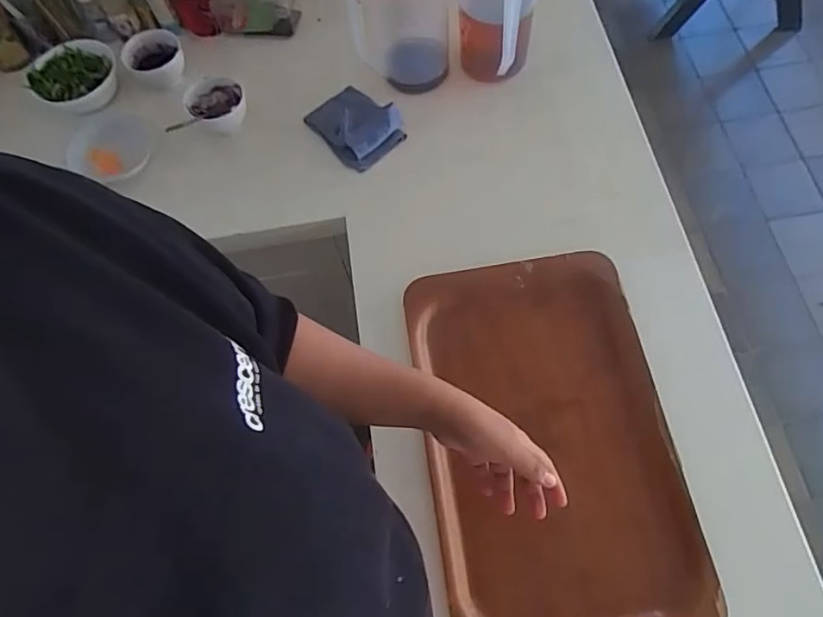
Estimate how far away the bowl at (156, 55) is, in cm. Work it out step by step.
Edges: (120, 58), (184, 59)
Physical size ~ 11.4 cm
Size in the image = sqrt((184 - 120)**2 + (59 - 58)**2) = 64 px
Focal length ~ 550 px
Distance = focal length * physical size / size in the image = 550 * 11.4 / 64 = 98.0 cm
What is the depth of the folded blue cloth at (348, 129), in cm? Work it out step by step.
Edges: (333, 153), (394, 104)
Physical size ~ 13.2 cm
Size in the image = sqrt((394 - 333)**2 + (153 - 104)**2) = 78 px
Distance = focal length * physical size / size in the image = 550 * 13.2 / 78 = 93.1 cm
